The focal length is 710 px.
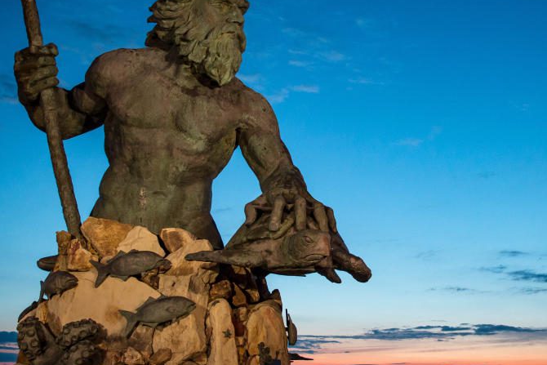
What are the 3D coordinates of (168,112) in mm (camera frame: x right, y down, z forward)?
(-759, -512, 5290)

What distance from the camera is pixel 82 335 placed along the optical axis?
474cm

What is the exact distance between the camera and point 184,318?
492 cm

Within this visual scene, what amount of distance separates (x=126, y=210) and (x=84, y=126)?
33.4 inches

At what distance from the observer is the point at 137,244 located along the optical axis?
5143 mm

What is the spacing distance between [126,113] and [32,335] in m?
1.67

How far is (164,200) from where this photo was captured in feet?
17.6

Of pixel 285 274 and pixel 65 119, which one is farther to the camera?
pixel 65 119

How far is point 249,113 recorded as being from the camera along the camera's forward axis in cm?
547

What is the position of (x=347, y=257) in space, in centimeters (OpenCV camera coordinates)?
(48, 49, 461)

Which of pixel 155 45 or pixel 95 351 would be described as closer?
pixel 95 351

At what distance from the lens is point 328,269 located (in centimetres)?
455

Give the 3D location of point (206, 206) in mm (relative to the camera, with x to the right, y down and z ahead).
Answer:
(-506, 182, 5537)

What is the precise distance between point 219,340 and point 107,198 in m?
1.41

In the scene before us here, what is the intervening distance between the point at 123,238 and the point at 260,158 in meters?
1.14

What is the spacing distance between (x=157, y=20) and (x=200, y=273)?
1875 mm

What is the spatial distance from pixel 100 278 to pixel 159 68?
159cm

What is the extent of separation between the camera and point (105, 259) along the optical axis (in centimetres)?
516

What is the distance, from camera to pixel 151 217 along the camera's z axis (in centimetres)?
535

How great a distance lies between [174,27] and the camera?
5.22 meters
